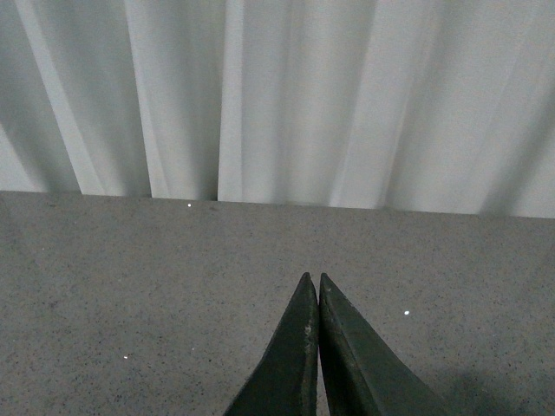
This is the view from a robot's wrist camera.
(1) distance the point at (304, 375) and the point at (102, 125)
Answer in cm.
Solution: 63.0
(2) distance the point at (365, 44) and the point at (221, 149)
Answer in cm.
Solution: 27.5
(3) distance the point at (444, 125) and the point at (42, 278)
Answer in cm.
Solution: 62.9
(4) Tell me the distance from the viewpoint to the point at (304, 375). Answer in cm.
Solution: 6.2
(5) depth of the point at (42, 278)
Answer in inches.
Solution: 18.5
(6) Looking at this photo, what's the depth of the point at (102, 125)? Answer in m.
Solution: 0.585
